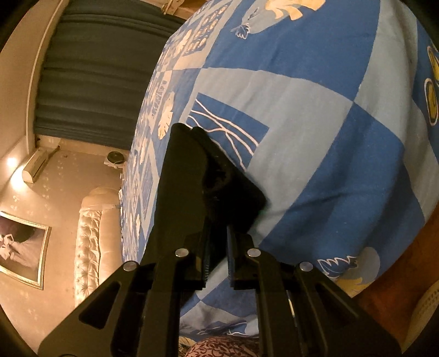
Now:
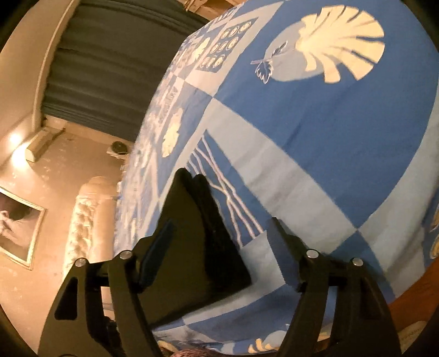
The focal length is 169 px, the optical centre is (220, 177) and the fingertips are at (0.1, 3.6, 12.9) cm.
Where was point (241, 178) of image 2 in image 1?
[235, 108]
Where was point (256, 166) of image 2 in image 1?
[247, 93]
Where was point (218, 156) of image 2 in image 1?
[212, 105]
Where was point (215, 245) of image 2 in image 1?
[218, 176]
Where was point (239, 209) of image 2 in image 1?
[238, 133]
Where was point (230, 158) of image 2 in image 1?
[223, 100]
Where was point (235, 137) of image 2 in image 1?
[225, 84]
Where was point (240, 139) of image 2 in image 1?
[230, 83]
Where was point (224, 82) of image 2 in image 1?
[210, 53]
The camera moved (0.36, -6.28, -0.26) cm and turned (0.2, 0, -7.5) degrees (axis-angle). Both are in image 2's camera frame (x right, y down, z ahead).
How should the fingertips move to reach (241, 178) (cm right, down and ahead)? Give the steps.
Match in image 1: (235, 108)
Lens distortion: small
Without the rotation = (235, 108) rotated by (-0.2, 0, 7.5) degrees = (244, 111)
Shift in y = 111 - 178 = -67 px
Pixels from centre = 111 - 177 = -66 px
Depth = (focal length × move down - pixels from centre × move ahead) / shift = (169 × (-6.28) - (-66) × (-0.26)) / (-67) = (-1061.32 - 17.16) / (-67) = -1078.48 / (-67) = 16.1 cm
Right of the camera = (x - centre x) × depth / focal length = (241 - 220) × 16.1 / 169 = 2.0 cm
Down from the camera = (y - centre y) × depth / focal length = (178 - 177) × 16.1 / 169 = 0.1 cm
Offset = (right, down, depth) - fingertips = (2.0, 0.1, 16.1) - (0.1, 3.6, 12.9) = (1.9, -3.5, 3.2) cm
Between the fingers? no
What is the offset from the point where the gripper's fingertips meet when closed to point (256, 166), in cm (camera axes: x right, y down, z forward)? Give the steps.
Match in image 1: (247, 93)
Lens distortion: too large to triangulate
Depth ≈ 14.3 cm
Right of the camera = (x - centre x) × depth / focal length = (256 - 220) × 14.3 / 169 = 3.0 cm
Down from the camera = (y - centre y) × depth / focal length = (166 - 177) × 14.3 / 169 = -0.9 cm
Offset = (right, down, depth) - fingertips = (3.0, -0.9, 14.3) - (0.1, 3.6, 12.9) = (2.9, -4.5, 1.4) cm
Between the fingers? no
